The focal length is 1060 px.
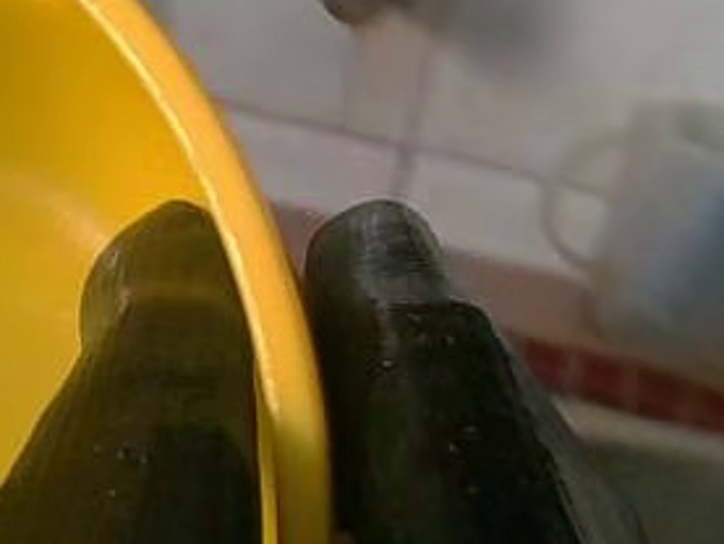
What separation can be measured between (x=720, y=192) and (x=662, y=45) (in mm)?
73

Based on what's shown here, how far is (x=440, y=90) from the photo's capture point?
425 mm

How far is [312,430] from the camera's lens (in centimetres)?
6.9

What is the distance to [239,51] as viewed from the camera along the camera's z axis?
0.429m

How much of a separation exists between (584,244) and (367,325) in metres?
0.352

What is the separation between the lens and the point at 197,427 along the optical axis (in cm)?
6.3

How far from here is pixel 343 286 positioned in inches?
3.20

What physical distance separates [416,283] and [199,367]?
20 mm

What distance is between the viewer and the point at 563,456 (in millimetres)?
68

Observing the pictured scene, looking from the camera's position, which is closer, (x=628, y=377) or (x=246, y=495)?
(x=246, y=495)

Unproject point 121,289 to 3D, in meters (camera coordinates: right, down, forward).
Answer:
(-0.018, 0.001, 0.076)

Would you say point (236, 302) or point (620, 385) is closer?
point (236, 302)

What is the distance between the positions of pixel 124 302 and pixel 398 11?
35.6cm

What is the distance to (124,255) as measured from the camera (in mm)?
80

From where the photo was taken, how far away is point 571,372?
1.245 feet

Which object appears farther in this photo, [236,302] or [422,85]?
[422,85]

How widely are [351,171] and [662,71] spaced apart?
123mm

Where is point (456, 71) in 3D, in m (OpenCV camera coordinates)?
(0.036, -0.078, 0.421)

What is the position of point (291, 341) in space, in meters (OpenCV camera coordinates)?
(-0.005, 0.005, 0.070)

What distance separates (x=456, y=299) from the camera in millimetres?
81
